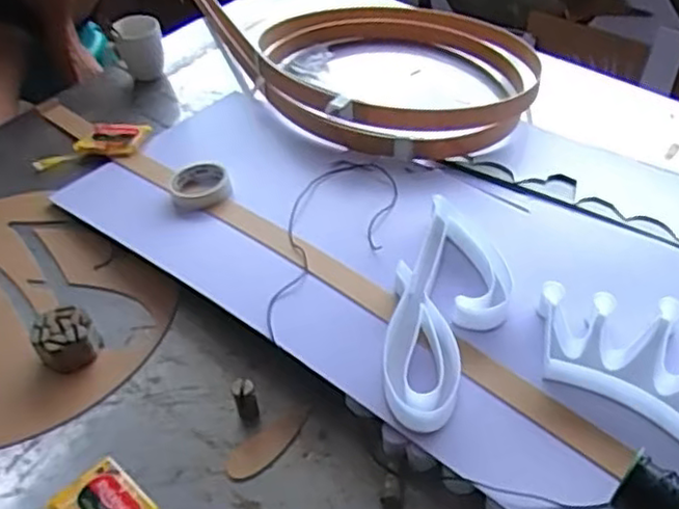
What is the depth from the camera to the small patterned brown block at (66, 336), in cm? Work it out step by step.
Edges: (51, 310), (81, 370)
True size parallel to the image plane ≈ 8.6 cm
Apparent size = √((81 − 51)² + (370 − 310)²) = 67 px
Focal length ≈ 700 px
Distance from the camera = focal length × true size / apparent size = 700 × 8.6 / 67 = 89.9 cm
